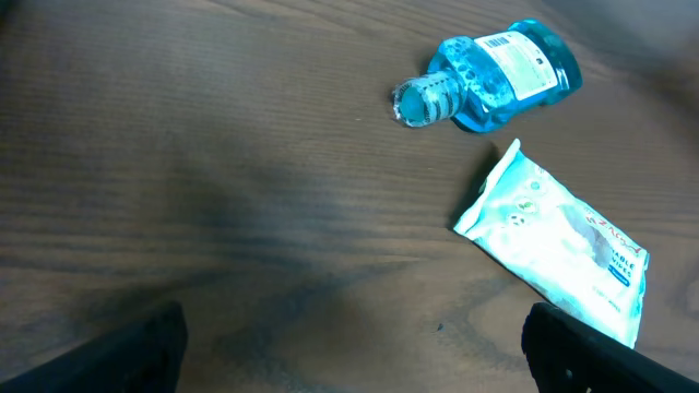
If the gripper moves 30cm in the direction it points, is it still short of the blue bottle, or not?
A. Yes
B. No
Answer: B
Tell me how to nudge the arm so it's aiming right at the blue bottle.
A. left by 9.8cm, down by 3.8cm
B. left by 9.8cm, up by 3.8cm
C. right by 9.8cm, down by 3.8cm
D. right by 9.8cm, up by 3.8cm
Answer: D
